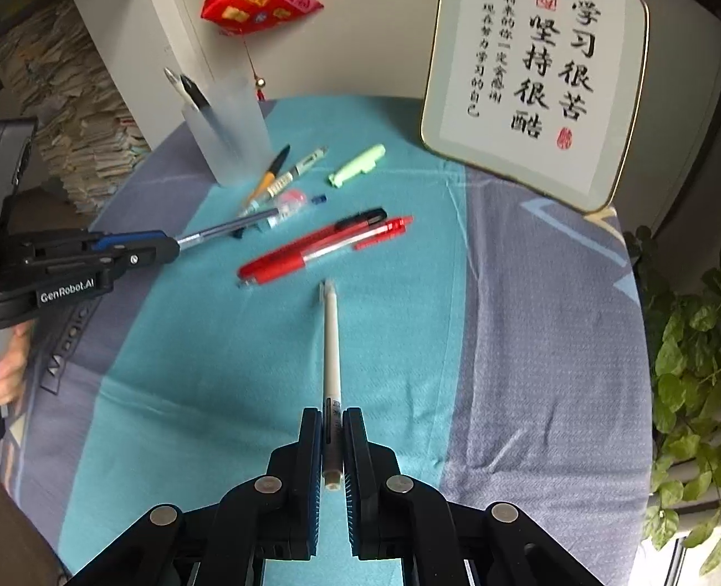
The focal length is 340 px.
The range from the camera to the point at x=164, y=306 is 24.5 centimetres.
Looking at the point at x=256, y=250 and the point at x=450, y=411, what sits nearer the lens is the point at x=450, y=411.
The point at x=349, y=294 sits 23.3 centimetres from the camera.
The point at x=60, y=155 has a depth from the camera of 96.2 centimetres.
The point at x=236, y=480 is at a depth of 16.5 centimetres.
